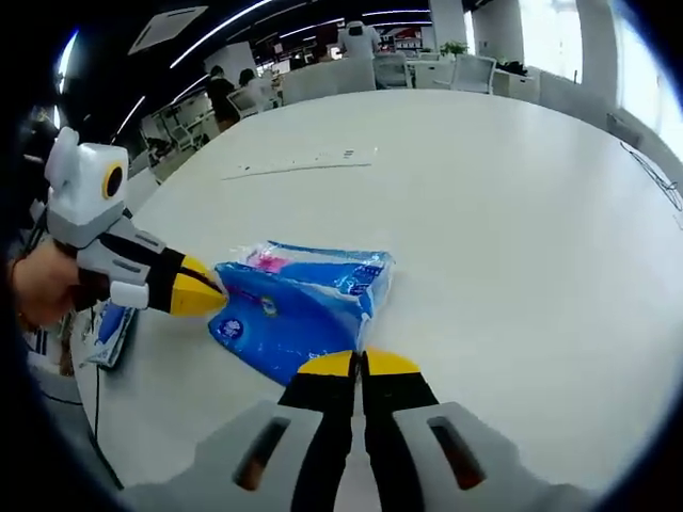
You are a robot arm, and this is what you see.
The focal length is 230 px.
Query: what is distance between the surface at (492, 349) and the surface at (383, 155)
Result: around 27.5 cm
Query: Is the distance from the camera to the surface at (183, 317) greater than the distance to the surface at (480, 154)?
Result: no
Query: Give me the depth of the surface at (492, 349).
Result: around 11.5 cm
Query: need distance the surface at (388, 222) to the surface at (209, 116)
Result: around 448.9 cm
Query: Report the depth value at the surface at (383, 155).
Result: around 29.9 cm
